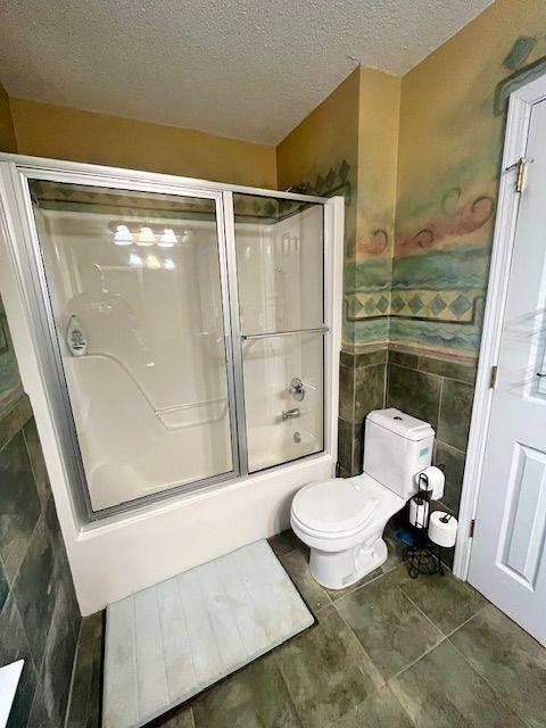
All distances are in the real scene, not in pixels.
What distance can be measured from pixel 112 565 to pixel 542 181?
230 cm

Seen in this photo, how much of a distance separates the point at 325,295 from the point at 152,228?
1.15m

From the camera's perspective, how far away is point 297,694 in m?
1.09

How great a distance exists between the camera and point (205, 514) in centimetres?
158

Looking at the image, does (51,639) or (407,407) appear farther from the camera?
(407,407)

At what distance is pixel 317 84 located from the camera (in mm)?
1501

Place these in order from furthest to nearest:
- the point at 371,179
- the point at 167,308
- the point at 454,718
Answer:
the point at 167,308
the point at 371,179
the point at 454,718

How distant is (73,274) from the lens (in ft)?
5.85

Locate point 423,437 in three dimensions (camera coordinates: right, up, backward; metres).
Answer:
(0.74, -0.36, -1.50)

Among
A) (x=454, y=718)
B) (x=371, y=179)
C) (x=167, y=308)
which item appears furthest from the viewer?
(x=167, y=308)

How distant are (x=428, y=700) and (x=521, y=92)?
6.98 ft

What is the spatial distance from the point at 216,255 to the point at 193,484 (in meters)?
1.20

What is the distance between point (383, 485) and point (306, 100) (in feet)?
6.90

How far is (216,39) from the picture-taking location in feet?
3.99

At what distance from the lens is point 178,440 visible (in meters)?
2.16

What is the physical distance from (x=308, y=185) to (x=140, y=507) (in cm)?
200

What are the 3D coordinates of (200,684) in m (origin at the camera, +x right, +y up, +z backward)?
(-0.27, -1.18, -1.13)

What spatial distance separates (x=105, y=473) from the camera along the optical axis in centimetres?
169

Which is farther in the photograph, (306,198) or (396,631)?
(306,198)

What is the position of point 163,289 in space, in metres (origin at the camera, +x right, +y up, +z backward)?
(-0.74, 0.50, -2.05)

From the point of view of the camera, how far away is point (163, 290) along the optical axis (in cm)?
205

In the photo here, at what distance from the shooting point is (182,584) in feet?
5.00

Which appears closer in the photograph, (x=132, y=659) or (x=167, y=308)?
(x=132, y=659)
